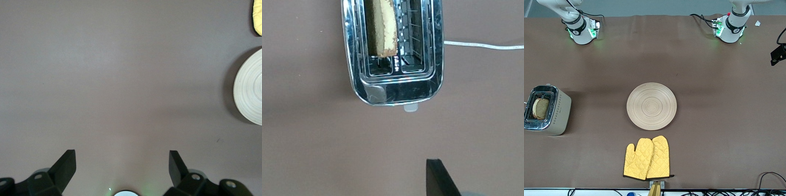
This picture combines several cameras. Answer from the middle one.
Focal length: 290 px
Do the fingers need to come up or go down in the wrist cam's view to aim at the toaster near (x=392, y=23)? Up.
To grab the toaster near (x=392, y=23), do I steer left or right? Right.
